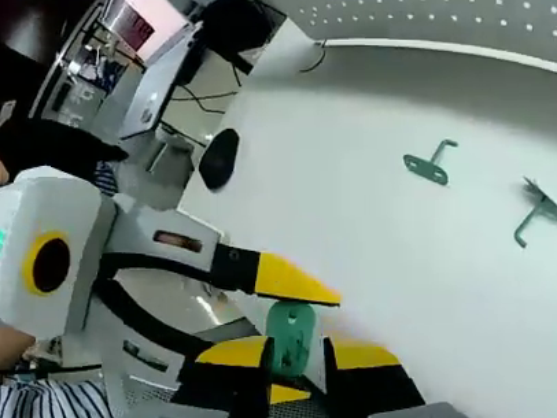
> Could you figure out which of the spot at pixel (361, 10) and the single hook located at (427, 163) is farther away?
the spot at pixel (361, 10)
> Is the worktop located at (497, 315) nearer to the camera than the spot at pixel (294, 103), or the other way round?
the worktop located at (497, 315)
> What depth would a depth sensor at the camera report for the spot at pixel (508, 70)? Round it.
19 cm
